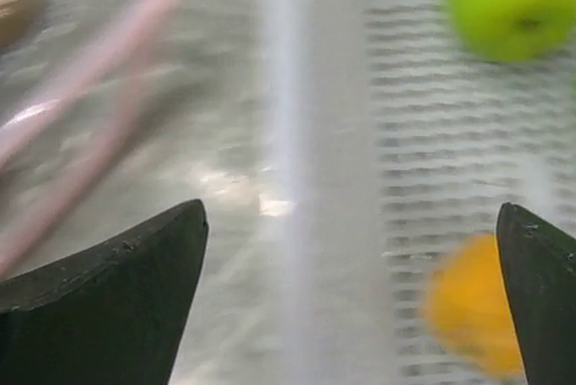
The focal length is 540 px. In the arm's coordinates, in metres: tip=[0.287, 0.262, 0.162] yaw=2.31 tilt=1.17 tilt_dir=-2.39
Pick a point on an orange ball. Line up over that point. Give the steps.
Orange ball: at (473, 304)
Spot straight below the gripper: (369, 264)
Error right in the image ≈ 0.051 m
Error up in the image ≈ -0.022 m
Image right, in the arm's axes = (cos(yaw), sin(yaw)) = (cos(2.31), sin(2.31)) = (-0.674, 0.739)
Image up, in the arm's axes = (-sin(yaw), cos(yaw)) = (-0.739, -0.674)
Move = error right · image right + error up · image up = 0.051 · (-0.674, 0.739) + (-0.022) · (-0.739, -0.674) = (-0.018, 0.053) m
Target = tip + move = (0.287, 0.262) + (-0.018, 0.053) = (0.269, 0.315) m
Length of the move = √((-0.018)² + 0.053²) = 0.056 m
Lined up to begin with (within 0.02 m)? 0.056 ≥ 0.02, so no
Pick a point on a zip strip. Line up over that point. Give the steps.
Zip strip: at (91, 64)
Spot straight below the gripper: (369, 264)
Error right in the image ≈ -0.165 m
Error up in the image ≈ 0.113 m
Image right, in the arm's axes = (cos(yaw), sin(yaw)) = (cos(2.31), sin(2.31)) = (-0.674, 0.739)
Image up, in the arm's axes = (-sin(yaw), cos(yaw)) = (-0.739, -0.674)
Move = error right · image right + error up · image up = -0.165 · (-0.674, 0.739) + 0.113 · (-0.739, -0.674) = (0.028, -0.198) m
Target = tip + move = (0.287, 0.262) + (0.028, -0.198) = (0.315, 0.064) m
Length of the move = √(0.028² + (-0.198)²) = 0.200 m
Lined up to begin with (within 0.02 m)? 0.200 ≥ 0.02, so no
